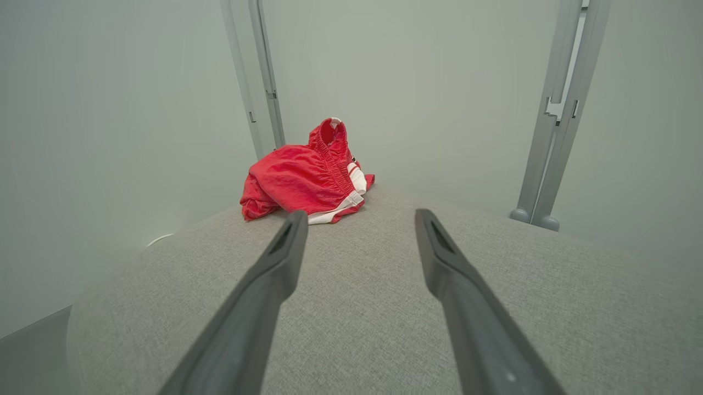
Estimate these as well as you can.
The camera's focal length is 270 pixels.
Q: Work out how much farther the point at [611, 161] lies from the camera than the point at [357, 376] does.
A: 299 mm
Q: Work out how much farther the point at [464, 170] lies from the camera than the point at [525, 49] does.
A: 182 mm
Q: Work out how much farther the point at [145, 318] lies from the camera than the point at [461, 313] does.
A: 223 mm
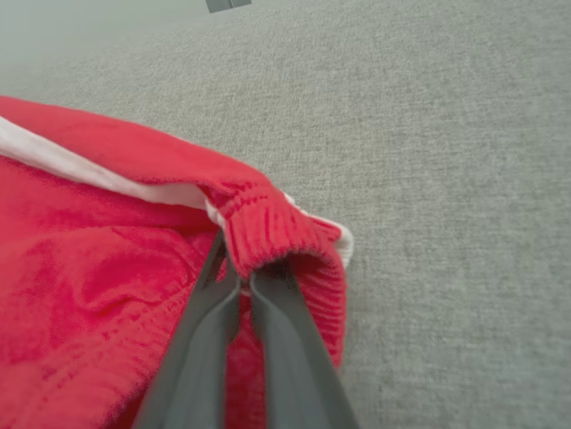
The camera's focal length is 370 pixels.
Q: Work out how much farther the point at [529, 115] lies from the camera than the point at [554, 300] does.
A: 38 mm
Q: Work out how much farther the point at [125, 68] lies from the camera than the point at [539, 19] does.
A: 59 mm
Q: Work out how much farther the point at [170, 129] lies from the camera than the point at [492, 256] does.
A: 64 mm
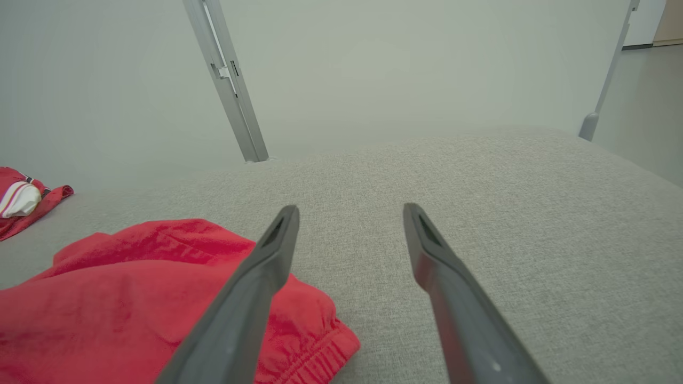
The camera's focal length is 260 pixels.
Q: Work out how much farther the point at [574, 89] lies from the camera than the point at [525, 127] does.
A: 249 mm
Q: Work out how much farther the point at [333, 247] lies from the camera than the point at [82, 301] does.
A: 79 mm
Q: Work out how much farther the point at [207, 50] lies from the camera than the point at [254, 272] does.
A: 537 mm
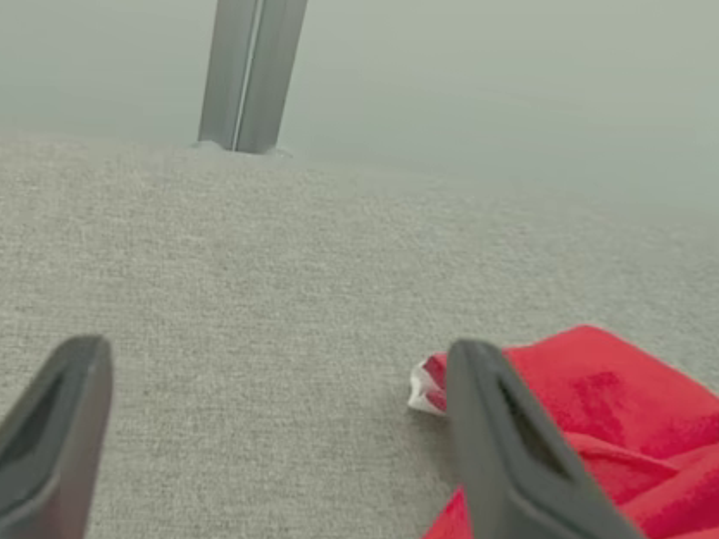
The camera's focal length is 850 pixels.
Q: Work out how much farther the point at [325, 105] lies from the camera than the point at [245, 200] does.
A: 376 mm
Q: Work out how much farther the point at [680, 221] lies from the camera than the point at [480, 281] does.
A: 141 mm
